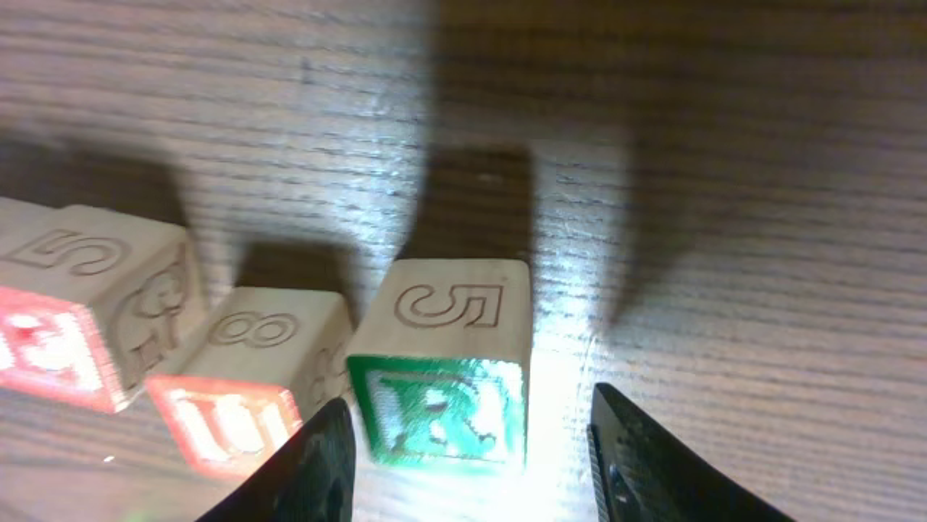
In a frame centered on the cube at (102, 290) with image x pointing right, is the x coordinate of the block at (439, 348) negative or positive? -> Positive
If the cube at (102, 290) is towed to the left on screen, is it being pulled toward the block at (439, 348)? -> No
